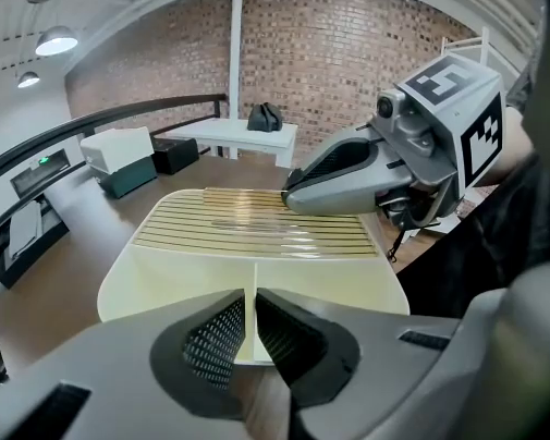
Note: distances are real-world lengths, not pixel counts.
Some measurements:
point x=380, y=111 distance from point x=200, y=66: 235 centimetres
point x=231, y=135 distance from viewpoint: 83 centimetres
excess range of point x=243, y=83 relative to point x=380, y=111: 131 centimetres
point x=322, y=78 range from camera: 129 centimetres
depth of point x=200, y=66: 136 centimetres
